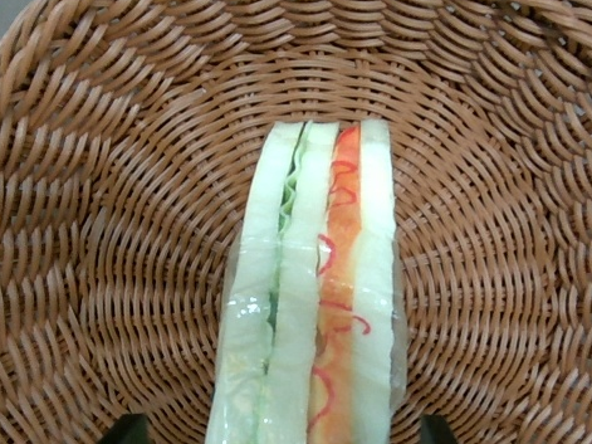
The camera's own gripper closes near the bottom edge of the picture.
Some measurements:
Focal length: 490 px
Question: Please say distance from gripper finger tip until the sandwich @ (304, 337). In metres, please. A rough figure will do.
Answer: 0.04 metres

